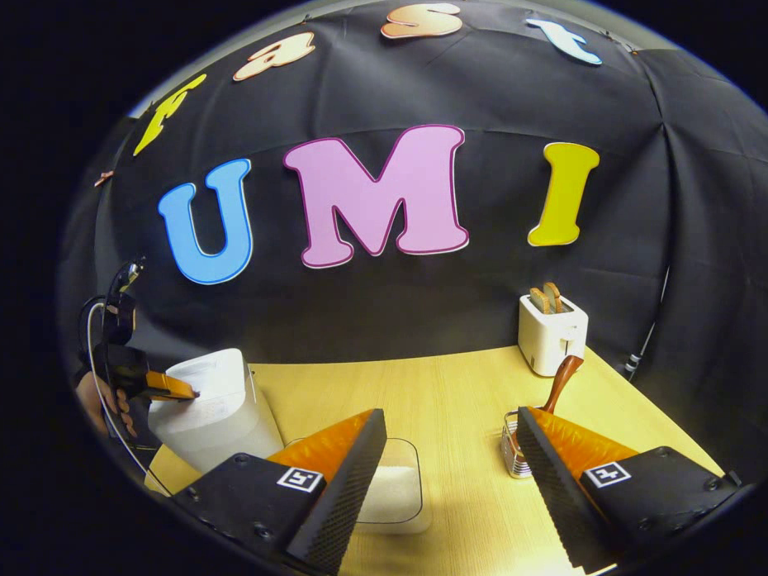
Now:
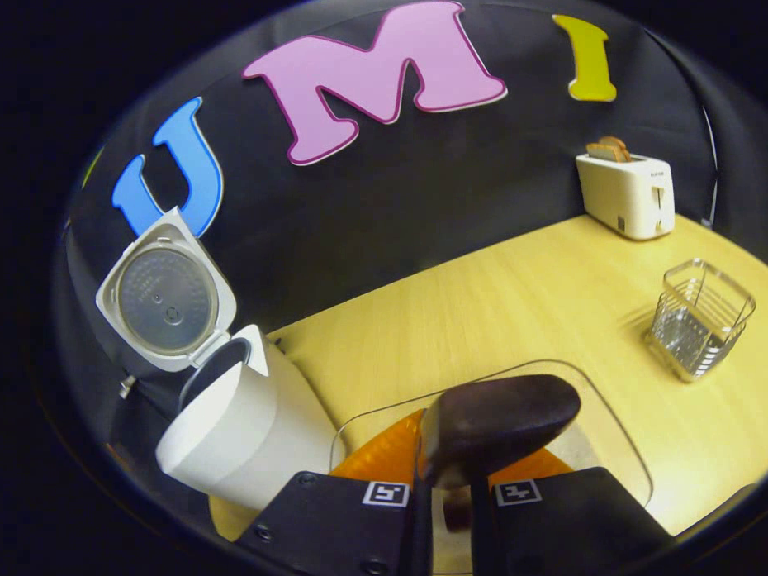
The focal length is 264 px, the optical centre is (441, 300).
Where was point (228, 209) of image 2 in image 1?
[248, 273]
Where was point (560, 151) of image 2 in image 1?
[508, 290]
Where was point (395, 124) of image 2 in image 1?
[379, 256]
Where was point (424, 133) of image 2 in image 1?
[401, 261]
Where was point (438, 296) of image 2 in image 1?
[378, 382]
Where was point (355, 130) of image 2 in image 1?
[350, 253]
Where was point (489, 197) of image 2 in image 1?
[438, 320]
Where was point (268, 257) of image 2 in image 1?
[268, 316]
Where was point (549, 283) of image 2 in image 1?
[457, 393]
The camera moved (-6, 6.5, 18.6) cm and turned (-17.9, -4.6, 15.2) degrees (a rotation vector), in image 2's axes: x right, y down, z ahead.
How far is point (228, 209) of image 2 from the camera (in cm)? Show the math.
Same point in image 1: (248, 273)
Lens distortion: too large to triangulate
Estimated depth ~ 32.2 cm
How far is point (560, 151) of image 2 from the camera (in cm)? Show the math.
Same point in image 1: (508, 290)
Lens distortion: too large to triangulate
Estimated depth ~ 41.1 cm
